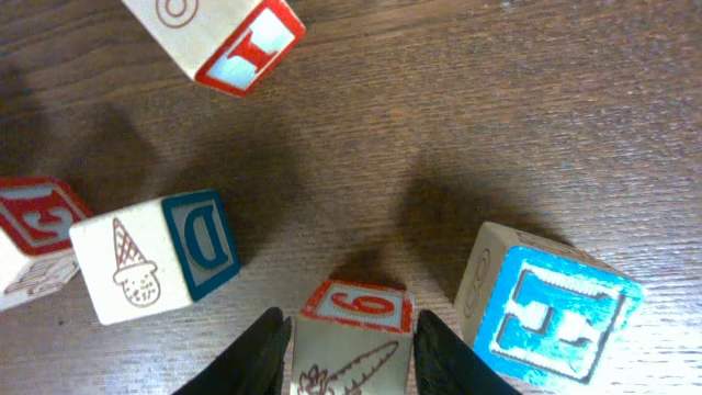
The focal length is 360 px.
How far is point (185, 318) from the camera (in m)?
0.129
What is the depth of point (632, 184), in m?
0.101
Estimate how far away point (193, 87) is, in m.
0.120
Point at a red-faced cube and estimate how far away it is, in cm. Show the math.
Pixel: (354, 318)
Edge pixels: (295, 335), (411, 345)
Span in the image = √((411 − 295)² + (345 − 335)²) = 116 px
Physical span ≈ 2.8 cm
Distance = focal length × physical span ÷ span in the image = 360 × 2.8 ÷ 116 = 8.7 cm
